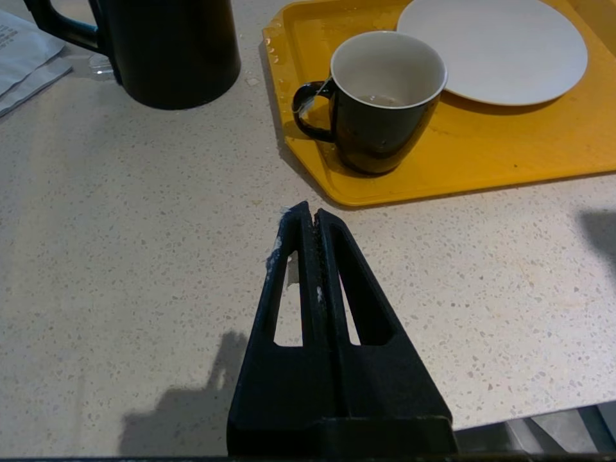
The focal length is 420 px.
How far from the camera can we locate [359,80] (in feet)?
1.249

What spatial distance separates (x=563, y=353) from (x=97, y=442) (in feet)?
1.131

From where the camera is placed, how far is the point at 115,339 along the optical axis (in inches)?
12.16

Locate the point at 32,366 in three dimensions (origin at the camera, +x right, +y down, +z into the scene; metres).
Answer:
(-0.206, 0.101, 0.294)

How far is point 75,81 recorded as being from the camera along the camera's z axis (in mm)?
445

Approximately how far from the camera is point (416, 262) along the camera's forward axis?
1.178 feet

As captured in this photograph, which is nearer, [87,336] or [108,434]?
[108,434]

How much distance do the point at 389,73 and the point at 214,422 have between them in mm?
319

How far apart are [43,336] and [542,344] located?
383 millimetres

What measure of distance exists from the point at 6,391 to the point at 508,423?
1.187ft

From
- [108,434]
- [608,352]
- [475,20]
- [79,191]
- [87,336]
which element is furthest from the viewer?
[475,20]

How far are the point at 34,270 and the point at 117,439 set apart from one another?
0.158 m

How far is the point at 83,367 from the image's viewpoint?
0.975 feet

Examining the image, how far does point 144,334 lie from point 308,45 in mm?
369

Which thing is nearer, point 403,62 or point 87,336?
point 87,336

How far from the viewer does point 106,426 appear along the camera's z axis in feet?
0.917

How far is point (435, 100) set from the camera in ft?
1.069

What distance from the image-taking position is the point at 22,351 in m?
0.299

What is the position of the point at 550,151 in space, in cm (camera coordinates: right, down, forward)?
(23.6, -7.8, 42.8)

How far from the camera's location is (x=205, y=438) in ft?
0.920

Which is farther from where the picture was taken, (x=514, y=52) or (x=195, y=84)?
(x=514, y=52)

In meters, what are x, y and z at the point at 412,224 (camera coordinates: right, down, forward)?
(0.092, -0.006, 0.378)

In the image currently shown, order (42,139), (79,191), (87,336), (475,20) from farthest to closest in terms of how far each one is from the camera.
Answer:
(475,20), (42,139), (79,191), (87,336)
